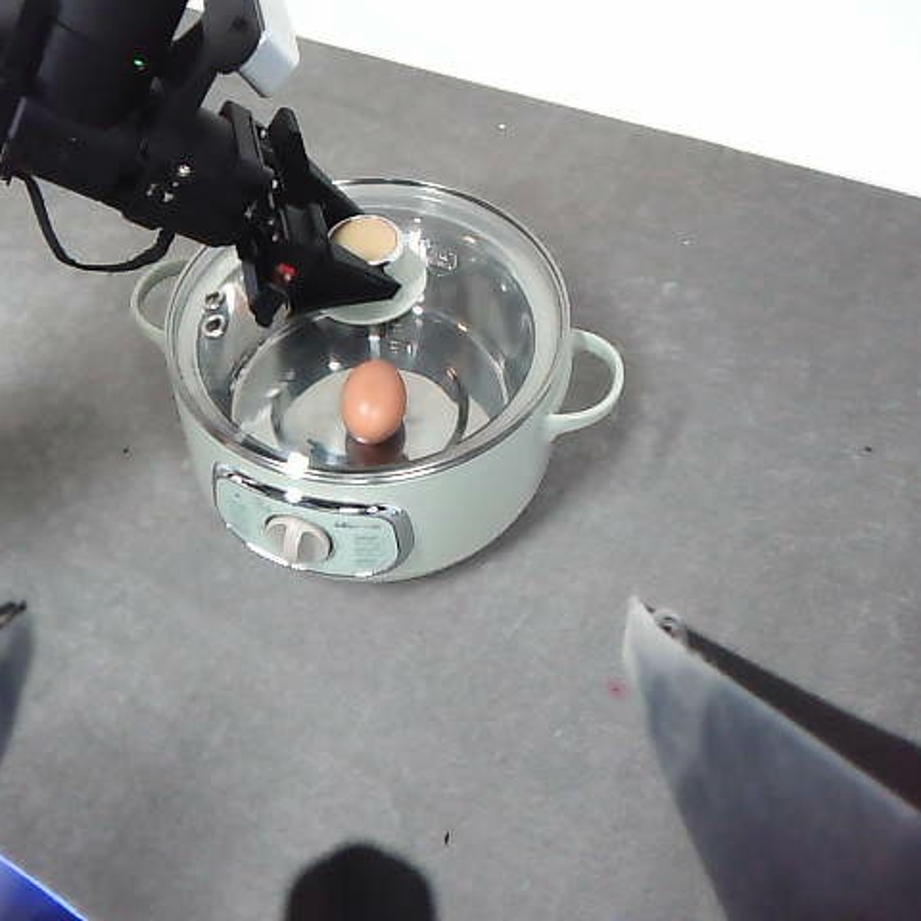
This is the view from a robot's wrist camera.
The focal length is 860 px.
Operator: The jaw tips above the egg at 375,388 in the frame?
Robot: No.
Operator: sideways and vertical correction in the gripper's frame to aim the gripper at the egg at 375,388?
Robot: 1.7cm right, then 8.4cm down.
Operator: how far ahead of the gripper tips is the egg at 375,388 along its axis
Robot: Around 40.9cm.
